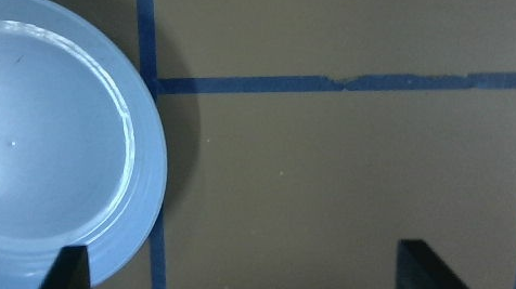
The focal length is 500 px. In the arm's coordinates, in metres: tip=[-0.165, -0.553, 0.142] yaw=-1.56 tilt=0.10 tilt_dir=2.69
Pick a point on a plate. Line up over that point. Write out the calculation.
Plate: pixel (9, 138)
Where the gripper would land: (233, 118)
Offset right in the picture ≈ -0.138 m
Offset up in the picture ≈ -0.011 m
Picture right, in the arm's axes = (cos(yaw), sin(yaw)) = (cos(-1.56), sin(-1.56)) = (0.011, -1.000)
Picture up, in the arm's axes = (-sin(yaw), cos(yaw)) = (1.000, 0.011)
Move = offset right × picture right + offset up × picture up = -0.138 × (0.011, -1.000) + (-0.011) × (1.000, 0.011) = (-0.013, 0.138) m
Goal = tip + move = (-0.165, -0.553) + (-0.013, 0.138) = (-0.178, -0.415) m
Length of the move = √((-0.013)² + 0.138²) = 0.139 m
Lined up already (within 0.02 m)? 0.139 ≥ 0.02, so no
